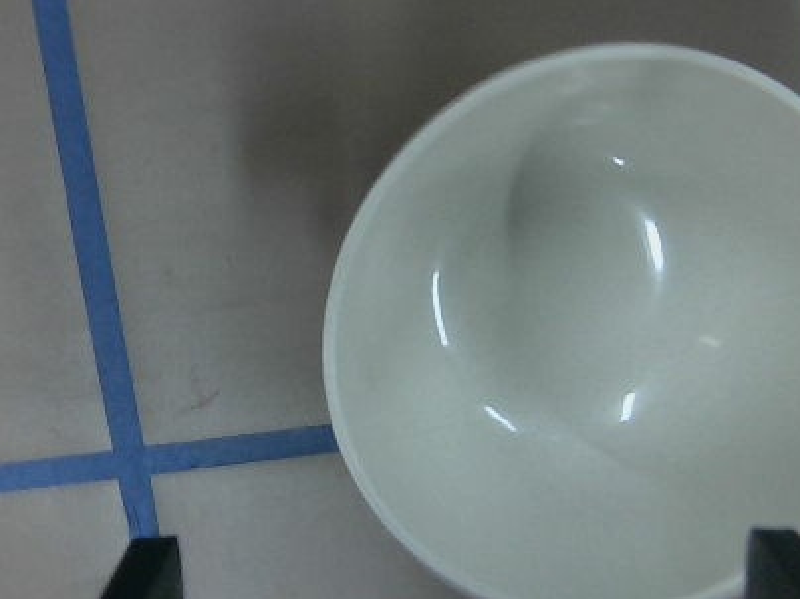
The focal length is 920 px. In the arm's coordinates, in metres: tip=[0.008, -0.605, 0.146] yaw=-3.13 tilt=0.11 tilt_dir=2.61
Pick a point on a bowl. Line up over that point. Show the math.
Bowl: at (616, 318)
Where the gripper would land: (389, 330)
Offset right in the image ~ 0.075 m
Offset up in the image ~ 0.000 m
Image right, in the arm's axes = (cos(yaw), sin(yaw)) = (cos(-3.13), sin(-3.13)) = (-1.000, -0.012)
Image up, in the arm's axes = (-sin(yaw), cos(yaw)) = (0.012, -1.000)
Move = offset right * image right + offset up * image up = 0.075 * (-1.000, -0.012) + 0.000 * (0.012, -1.000) = (-0.075, -0.001) m
Target = tip + move = (0.008, -0.605) + (-0.075, -0.001) = (-0.067, -0.606) m
Length of the move = sqrt((-0.075)**2 + (-0.001)**2) = 0.075 m
Lined up before moving (within 0.02 m)? 0.075 >= 0.02, so no
